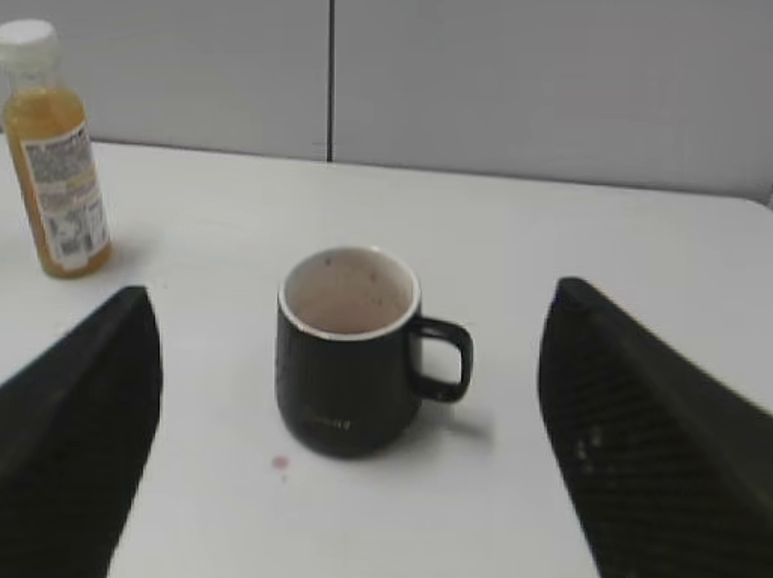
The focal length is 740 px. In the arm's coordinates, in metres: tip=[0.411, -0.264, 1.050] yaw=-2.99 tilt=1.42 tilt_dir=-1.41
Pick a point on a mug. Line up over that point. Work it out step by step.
Mug: at (348, 371)
Going straight down, the gripper lands: below the image
Offset right in the image ≈ -0.007 m
Offset up in the image ≈ 0.184 m
Image right, in the arm's axes = (cos(yaw), sin(yaw)) = (cos(-2.99), sin(-2.99)) = (-0.989, -0.151)
Image up, in the arm's axes = (-sin(yaw), cos(yaw)) = (0.151, -0.989)
Move = offset right × image right + offset up × image up = -0.007 × (-0.989, -0.151) + 0.184 × (0.151, -0.989) = (0.035, -0.181) m
Target = tip + move = (0.411, -0.264) + (0.035, -0.181) = (0.446, -0.445) m
Length of the move = √(0.035² + (-0.181)²) = 0.184 m
Lined up to begin with (within 0.02 m)? 0.184 ≥ 0.02, so no
